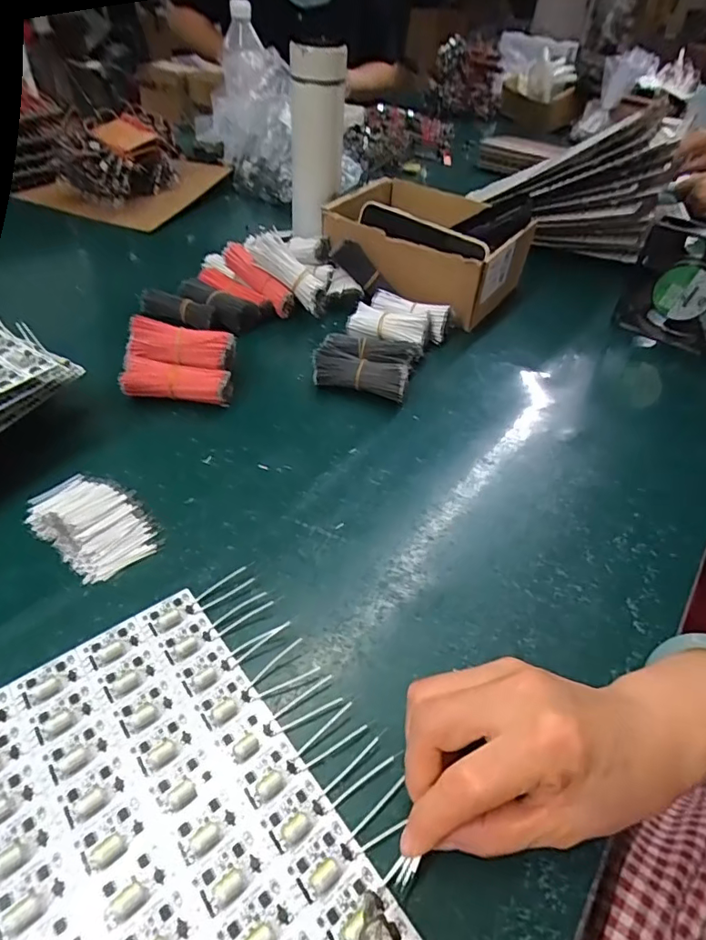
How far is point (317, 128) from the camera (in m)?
0.65
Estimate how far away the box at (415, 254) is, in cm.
66.4
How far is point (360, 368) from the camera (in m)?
0.49
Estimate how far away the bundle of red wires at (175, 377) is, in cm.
46.0
